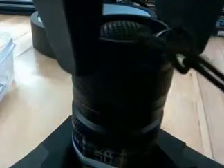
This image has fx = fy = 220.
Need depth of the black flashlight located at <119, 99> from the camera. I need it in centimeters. 6.1 centimeters
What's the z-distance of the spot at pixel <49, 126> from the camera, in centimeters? 18.1 centimeters
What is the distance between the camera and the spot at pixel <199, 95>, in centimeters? 23.0 centimeters
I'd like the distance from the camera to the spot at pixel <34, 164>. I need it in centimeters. 5.9 centimeters
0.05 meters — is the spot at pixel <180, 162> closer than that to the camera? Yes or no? No
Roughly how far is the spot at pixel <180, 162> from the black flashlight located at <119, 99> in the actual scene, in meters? 0.025 meters
